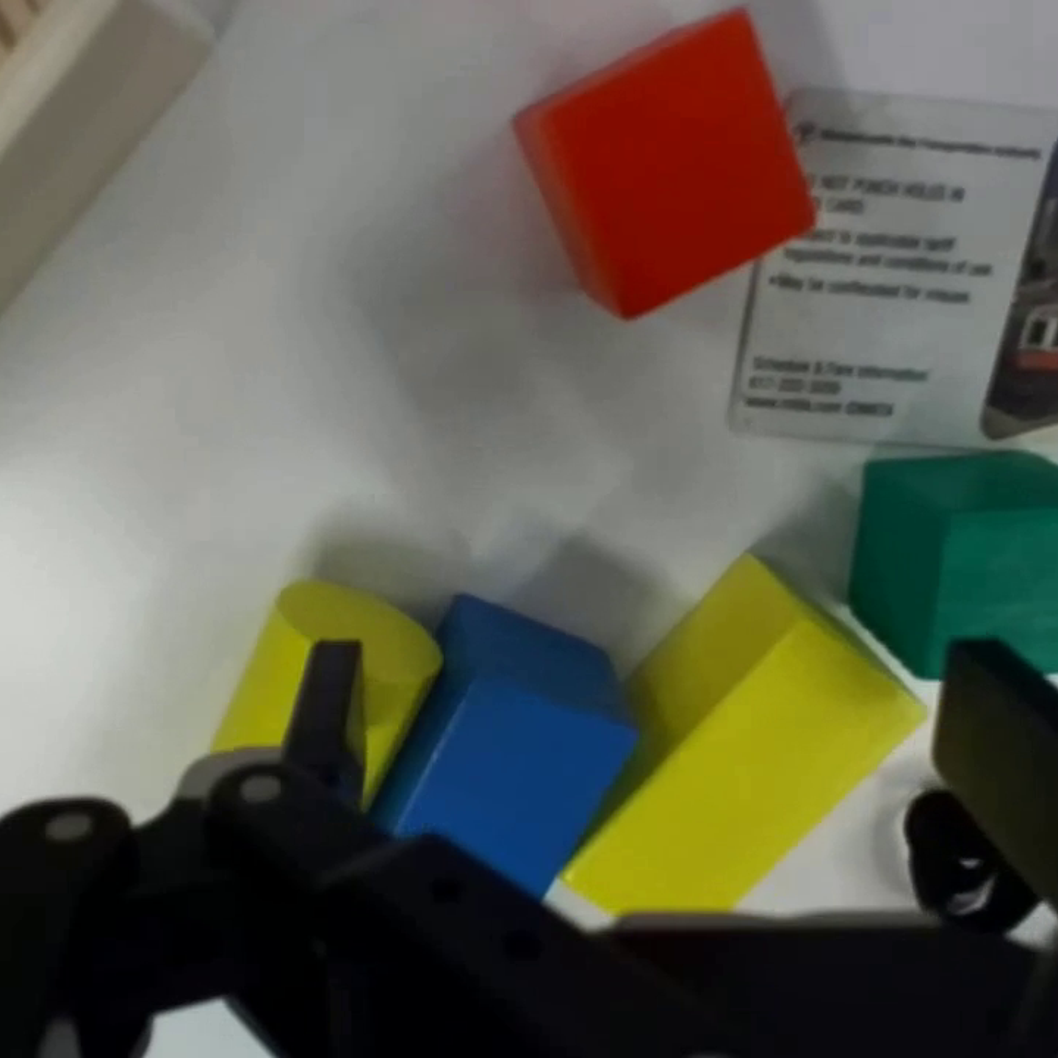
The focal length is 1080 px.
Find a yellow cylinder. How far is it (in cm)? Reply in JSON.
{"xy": [262, 682], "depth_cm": 16.7}
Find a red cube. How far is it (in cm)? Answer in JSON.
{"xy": [681, 177], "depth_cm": 13.8}
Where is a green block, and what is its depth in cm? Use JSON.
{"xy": [1033, 573], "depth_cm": 16.2}
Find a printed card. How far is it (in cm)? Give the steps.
Location: (872, 279)
Opposite edges: (997, 447), (1029, 107)
Size in the image = sqrt((1029 - 997)**2 + (447 - 107)**2) = 342 px
Actual size ~ 5.4 cm
Distance from the camera = focal length * actual size / size in the image = 1080 * 5.4 / 342 = 17.1 cm
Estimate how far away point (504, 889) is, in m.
0.09
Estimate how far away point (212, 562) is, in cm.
18.4
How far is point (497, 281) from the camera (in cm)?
16.9
